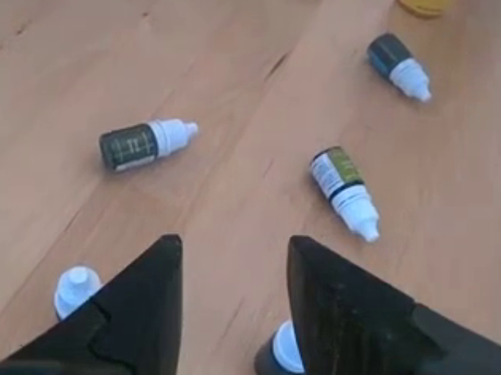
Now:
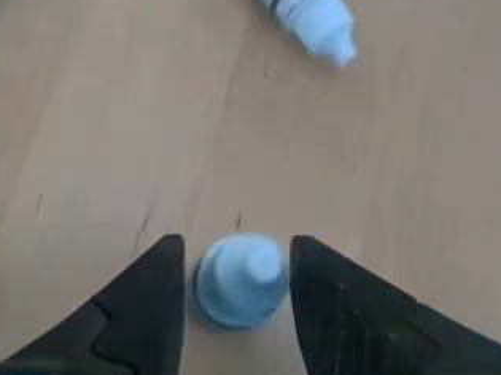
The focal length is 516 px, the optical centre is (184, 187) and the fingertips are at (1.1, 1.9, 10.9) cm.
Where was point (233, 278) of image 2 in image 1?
[287, 349]
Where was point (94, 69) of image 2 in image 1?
[217, 213]
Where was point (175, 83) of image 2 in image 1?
[264, 231]
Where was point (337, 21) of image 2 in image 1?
[368, 214]
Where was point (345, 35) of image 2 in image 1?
[373, 224]
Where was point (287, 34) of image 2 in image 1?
[336, 216]
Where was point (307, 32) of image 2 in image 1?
[350, 217]
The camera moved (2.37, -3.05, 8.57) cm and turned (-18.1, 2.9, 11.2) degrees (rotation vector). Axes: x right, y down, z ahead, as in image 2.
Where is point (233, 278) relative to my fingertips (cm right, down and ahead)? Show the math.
Same point in image 1: (287, 349)
Lens distortion: small
Without the rotation = (287, 349) rotated by (18.1, -2.9, -11.2) degrees = (269, 162)
Shift in y = 162 - 278 = -116 px
Pixels from centre = 162 - 187 = -25 px
Depth = (focal length * move down - pixels from centre * move ahead) / shift = (516 * (-3.05) - (-25) * 8.57) / (-116) = (-1573.8 - (-214.25)) / (-116) = -1359.55 / (-116) = 11.7 cm
Right of the camera = (x - centre x) * depth / focal length = (233 - 184) * 11.7 / 516 = 1.1 cm
Down from the camera = (y - centre y) * depth / focal length = (278 - 187) * 11.7 / 516 = 2.1 cm
Offset = (right, down, depth) - fingertips = (1.1, 2.1, 11.7) - (1.1, 1.9, 10.9) = (0.0, 0.2, 0.8) cm
If I closed now, would that point be between the fingertips? maybe
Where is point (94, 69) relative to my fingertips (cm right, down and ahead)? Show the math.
Same point in image 1: (217, 213)
Lens distortion: small
Without the rotation = (217, 213) rotated by (18.1, -2.9, -11.2) degrees = (180, 43)
Shift in x = 180 - 94 = 86 px
Pixels from centre = 180 - 184 = -4 px
Depth = (focal length * move right - pixels from centre * move ahead) / shift = (516 * 2.37 - (-4) * 8.57) / 86 = (1222.92 - (-34.28)) / 86 = 1257.2 / 86 = 14.6 cm
Right of the camera = (x - centre x) * depth / focal length = (94 - 184) * 14.6 / 516 = -2.5 cm
Down from the camera = (y - centre y) * depth / focal length = (69 - 187) * 14.6 / 516 = -3.3 cm
Offset = (right, down, depth) - fingertips = (-2.5, -3.3, 14.6) - (1.1, 1.9, 10.9) = (-3.6, -5.2, 3.7) cm
If I closed now, would that point be between the fingertips? no
